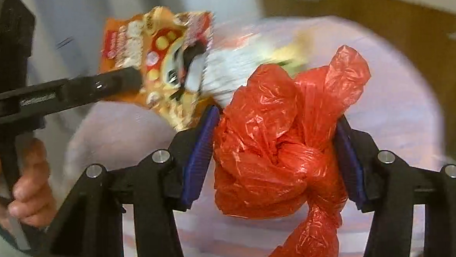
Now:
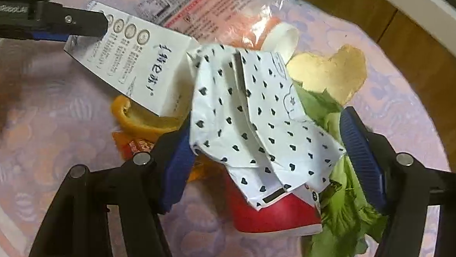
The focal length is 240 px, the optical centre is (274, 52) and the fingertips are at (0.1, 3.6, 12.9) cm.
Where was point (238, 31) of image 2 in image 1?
[229, 50]
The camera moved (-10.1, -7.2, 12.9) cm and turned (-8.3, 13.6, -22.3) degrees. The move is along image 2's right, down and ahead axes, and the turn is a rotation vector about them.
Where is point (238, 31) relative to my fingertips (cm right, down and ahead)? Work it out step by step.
Same point in image 1: (229, 50)
Lens distortion: small
Corrected for the turn = (229, 50) rotated by (8.3, -13.6, 22.3) degrees = (178, -16)
Shift in x = 178 - 238 = -60 px
Pixels from centre = 178 - 274 = -96 px
Depth = (focal length × move right - pixels from centre × move ahead) / shift = (240 × (-10.1) - (-96) × 12.9) / (-60) = (-2424 - (-1238.4)) / (-60) = -1185.6 / (-60) = 19.8 cm
Right of the camera = (x - centre x) × depth / focal length = (238 - 274) × 19.8 / 240 = -3.0 cm
Down from the camera = (y - centre y) × depth / focal length = (31 - 52) × 19.8 / 240 = -1.7 cm
From the fingertips = (right, down, depth) - fingertips = (-3.0, -1.7, 19.8) - (0.1, 3.6, 12.9) = (-3.1, -5.3, 6.9) cm
Between the fingers? no
